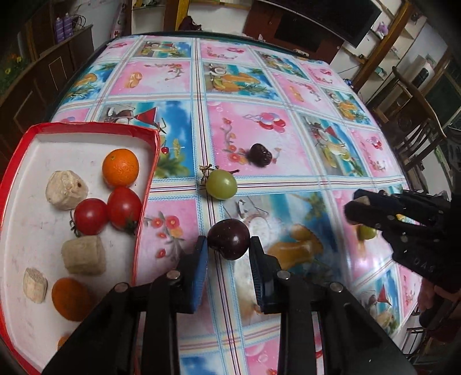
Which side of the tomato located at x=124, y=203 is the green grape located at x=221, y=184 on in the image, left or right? right
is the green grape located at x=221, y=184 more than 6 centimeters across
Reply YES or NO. NO
